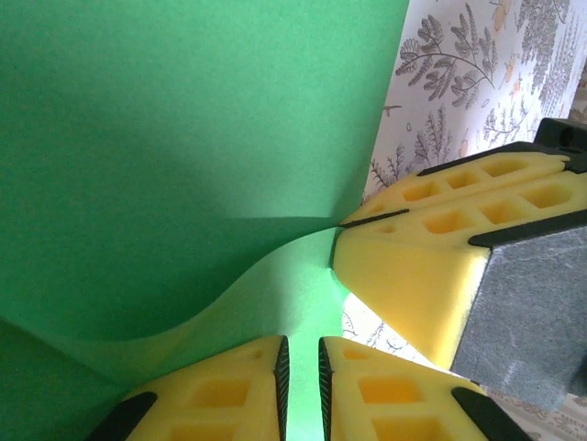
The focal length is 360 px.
- Depth to the spot at pixel 551,173, please. Report lengths in centimetres. Roughly is fine. Leave out the unit.
= 9
- Camera-wise, the spot at pixel 53,239 or the spot at pixel 559,74, which is closer?
= spot at pixel 53,239
- The spot at pixel 553,153 is how far from the camera? Report lengths in centimetres. Roughly is fine. Leave out the unit.
= 11
- Is the sheet at 182,138 less than 11 cm from the camera? Reply YES or NO.
= YES.
- So which is further, the spot at pixel 294,172 or the spot at pixel 458,111?
= spot at pixel 458,111
- What is the depth value of the spot at pixel 329,313? Report lengths in centimetres. Roughly is fine. Leave out the unit.
= 11
- What's the straight distance from the spot at pixel 458,111 over to the sheet at 182,138? Report lengths in centimetres. Roughly is fine. Leave out the unit.
= 13
